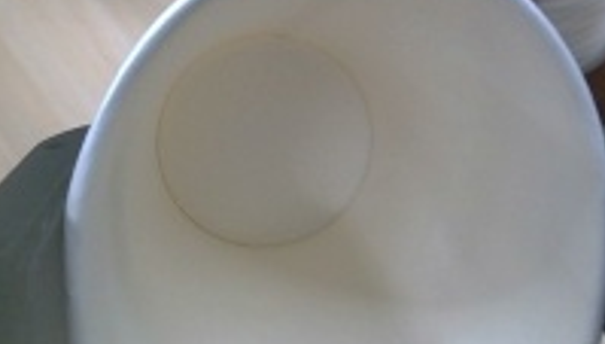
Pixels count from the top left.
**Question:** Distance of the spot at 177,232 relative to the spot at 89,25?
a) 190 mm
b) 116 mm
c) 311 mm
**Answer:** a

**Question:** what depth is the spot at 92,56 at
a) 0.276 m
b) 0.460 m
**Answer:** a

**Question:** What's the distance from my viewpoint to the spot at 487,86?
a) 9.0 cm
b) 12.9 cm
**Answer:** a

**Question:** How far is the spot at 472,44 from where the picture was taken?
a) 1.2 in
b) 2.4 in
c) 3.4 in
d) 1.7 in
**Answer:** c

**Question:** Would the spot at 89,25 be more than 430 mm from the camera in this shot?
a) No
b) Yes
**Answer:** a

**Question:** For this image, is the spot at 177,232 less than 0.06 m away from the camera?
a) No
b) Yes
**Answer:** a

